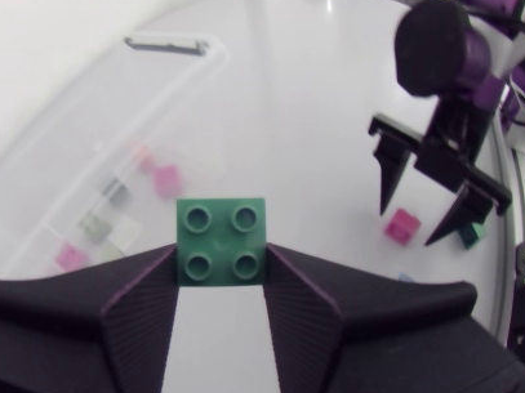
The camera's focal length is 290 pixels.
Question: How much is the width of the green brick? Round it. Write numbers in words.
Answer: Three centimetres.

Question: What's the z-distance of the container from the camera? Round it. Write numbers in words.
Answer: Thirty-one centimetres.

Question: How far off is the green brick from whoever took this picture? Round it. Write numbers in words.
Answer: Nine centimetres.

